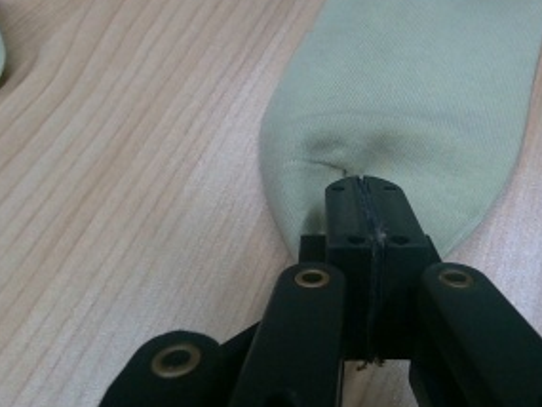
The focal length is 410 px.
(1) Give the depth of pixel x=153, y=116 relative to the camera. (in millimeters)
Solution: 139 mm
(2) At what distance from the camera does pixel x=63, y=94 appear? (in millimeters)
Solution: 149 mm
(3) quick check: pixel x=520, y=25 or pixel x=63, y=394 closer to cam?
Solution: pixel x=63, y=394
(4) If I'm looking through this camera, how far away is pixel x=215, y=122? (in millimeters)
Solution: 135 mm
(5) Farther one, pixel x=84, y=80 or pixel x=307, y=168?
Solution: pixel x=84, y=80
(6) Estimate the real-world distance between pixel x=520, y=25 and pixel x=63, y=94. (in millimeters)
Solution: 159 mm
